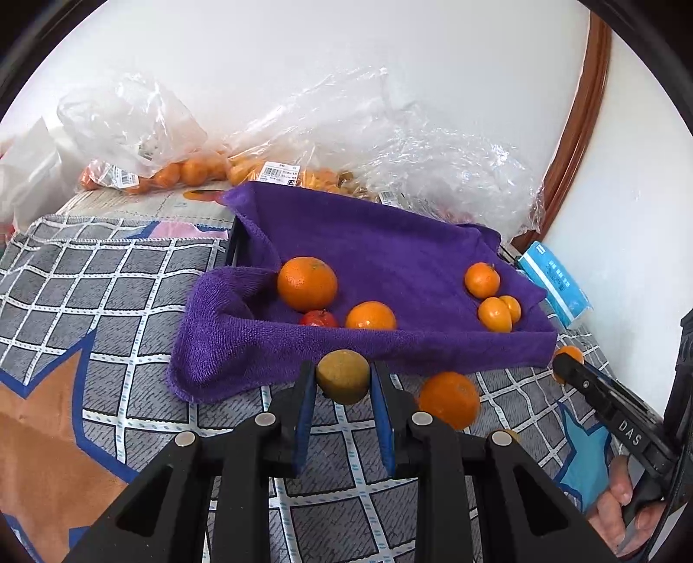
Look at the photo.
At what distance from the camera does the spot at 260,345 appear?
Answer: Estimated at 4.8 inches.
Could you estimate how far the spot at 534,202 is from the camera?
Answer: Roughly 16.5 inches from the viewpoint.
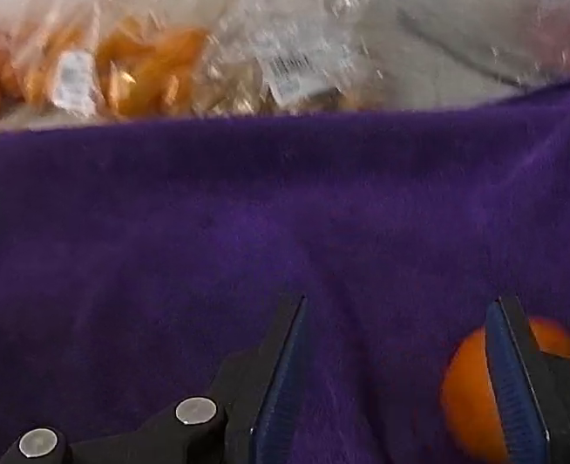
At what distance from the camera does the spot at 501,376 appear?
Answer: Estimated at 3.8 inches.
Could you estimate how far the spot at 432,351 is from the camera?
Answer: Roughly 6.8 inches from the viewpoint.
